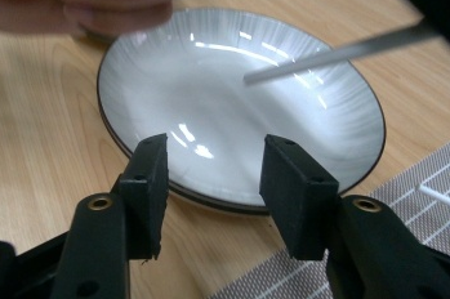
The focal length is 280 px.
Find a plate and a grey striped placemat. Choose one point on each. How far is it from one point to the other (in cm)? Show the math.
Plate: at (173, 90), depth ≈ 20.4 cm
Grey striped placemat: at (285, 277), depth ≈ 14.5 cm
Difference in the image plane ≈ 12.5 cm
Depth difference = 20.4 - 14.5 = 5.9 cm
Total distance = √(difference in the image plane² + depth difference²) = √(12.5² + 5.9²) = 13.8 cm
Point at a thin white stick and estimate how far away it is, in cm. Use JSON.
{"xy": [430, 192], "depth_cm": 18.5}
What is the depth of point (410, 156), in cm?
20.8
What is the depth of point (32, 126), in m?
0.186
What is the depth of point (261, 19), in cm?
23.2
